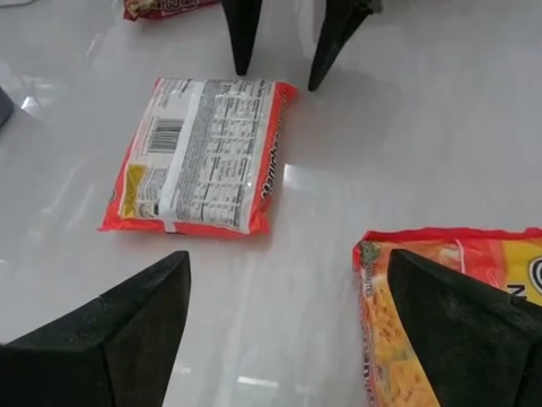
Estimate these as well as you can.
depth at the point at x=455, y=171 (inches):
10.0
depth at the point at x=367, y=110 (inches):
11.4
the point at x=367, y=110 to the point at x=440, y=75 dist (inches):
2.7
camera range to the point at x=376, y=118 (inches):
11.2
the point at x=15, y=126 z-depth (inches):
13.3
